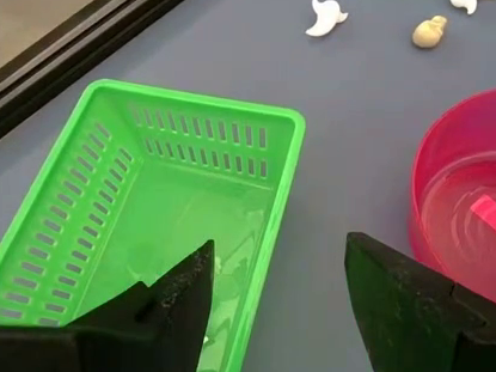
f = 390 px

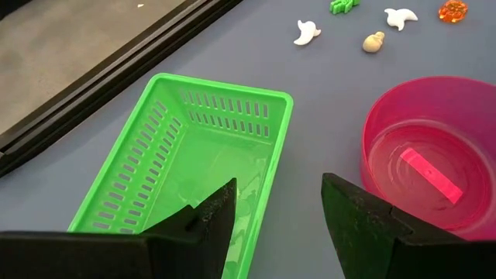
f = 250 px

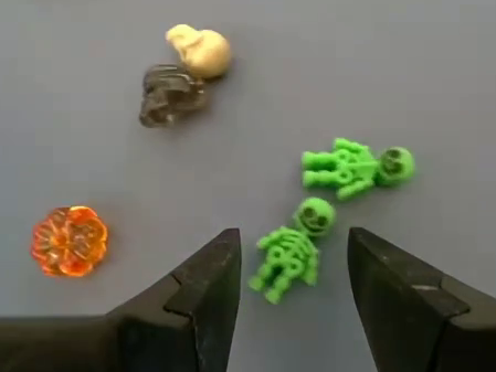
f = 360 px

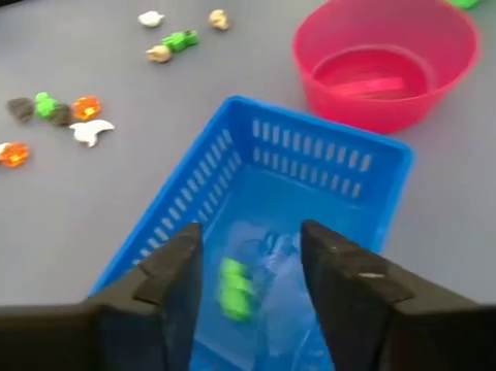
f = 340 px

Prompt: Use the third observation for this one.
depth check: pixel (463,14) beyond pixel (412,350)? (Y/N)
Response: Y

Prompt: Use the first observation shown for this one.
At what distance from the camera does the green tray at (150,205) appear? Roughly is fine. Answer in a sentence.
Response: The z-distance from the camera to the green tray at (150,205) is 22 centimeters.

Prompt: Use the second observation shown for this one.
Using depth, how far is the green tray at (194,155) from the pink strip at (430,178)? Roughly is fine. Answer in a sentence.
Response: The estimated distance from the pink strip at (430,178) to the green tray at (194,155) is 19 centimeters.

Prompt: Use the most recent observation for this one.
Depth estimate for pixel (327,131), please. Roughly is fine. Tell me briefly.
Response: Looking through the camera, pixel (327,131) is about 20 centimeters away.

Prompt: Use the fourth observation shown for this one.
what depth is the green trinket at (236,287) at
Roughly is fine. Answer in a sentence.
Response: The distance between the lens and the green trinket at (236,287) is 20 centimeters.

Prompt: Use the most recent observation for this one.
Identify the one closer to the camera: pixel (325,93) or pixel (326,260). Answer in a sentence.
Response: Looking at pixel (325,93) and pixel (326,260), the camera sits closer to pixel (326,260).

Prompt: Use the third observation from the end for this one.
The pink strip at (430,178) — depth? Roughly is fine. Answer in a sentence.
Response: The picture puts the pink strip at (430,178) at a depth of 19 centimeters.

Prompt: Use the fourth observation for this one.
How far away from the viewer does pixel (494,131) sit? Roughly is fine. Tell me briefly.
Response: Along the camera's viewing axis, pixel (494,131) is 25 centimeters out.

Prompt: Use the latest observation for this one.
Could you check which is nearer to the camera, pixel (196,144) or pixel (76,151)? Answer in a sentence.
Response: Between pixel (196,144) and pixel (76,151), the one that comes first in depth is pixel (196,144).

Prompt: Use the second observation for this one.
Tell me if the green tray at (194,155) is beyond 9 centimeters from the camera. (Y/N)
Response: Y

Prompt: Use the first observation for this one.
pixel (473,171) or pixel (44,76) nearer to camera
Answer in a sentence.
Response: Comparing how far pixel (473,171) and pixel (44,76) are from the camera, the nearer is pixel (473,171).

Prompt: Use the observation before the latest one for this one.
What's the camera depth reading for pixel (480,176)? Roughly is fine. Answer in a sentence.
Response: Relative to the camera, pixel (480,176) sits at a depth of 11 centimeters.

